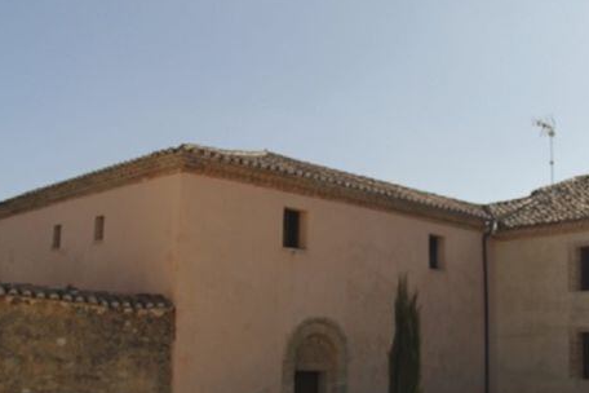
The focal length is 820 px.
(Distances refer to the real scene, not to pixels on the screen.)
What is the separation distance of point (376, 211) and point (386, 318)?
103 inches

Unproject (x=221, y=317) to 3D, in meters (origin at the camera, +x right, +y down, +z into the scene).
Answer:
(-1.46, 2.43, 16.49)

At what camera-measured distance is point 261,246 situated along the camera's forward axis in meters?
17.5

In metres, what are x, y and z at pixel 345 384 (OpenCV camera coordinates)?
(1.16, 4.27, 18.47)

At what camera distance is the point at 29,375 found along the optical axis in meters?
14.0

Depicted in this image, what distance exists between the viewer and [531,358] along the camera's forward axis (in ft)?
70.1

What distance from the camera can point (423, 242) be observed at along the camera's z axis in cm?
2103

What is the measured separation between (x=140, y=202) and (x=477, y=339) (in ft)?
33.5

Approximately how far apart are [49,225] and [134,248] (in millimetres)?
3893

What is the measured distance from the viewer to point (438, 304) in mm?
21252

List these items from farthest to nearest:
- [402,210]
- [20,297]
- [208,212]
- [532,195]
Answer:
[532,195], [402,210], [208,212], [20,297]

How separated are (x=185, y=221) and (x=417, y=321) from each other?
5017mm

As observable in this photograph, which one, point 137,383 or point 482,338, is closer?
point 137,383

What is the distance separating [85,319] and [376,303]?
745 cm

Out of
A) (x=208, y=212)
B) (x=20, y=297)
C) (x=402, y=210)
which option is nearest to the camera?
(x=20, y=297)

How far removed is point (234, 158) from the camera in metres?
17.0

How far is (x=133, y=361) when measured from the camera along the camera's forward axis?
1521 centimetres

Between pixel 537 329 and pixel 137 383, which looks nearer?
pixel 137 383

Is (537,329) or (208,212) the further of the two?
(537,329)

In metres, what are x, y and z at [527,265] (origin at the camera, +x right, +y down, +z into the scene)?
(6.28, 1.86, 21.90)

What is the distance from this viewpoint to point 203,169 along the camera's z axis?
54.4 ft

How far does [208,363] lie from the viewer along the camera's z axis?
52.9 feet

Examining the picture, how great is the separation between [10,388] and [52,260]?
6253 mm
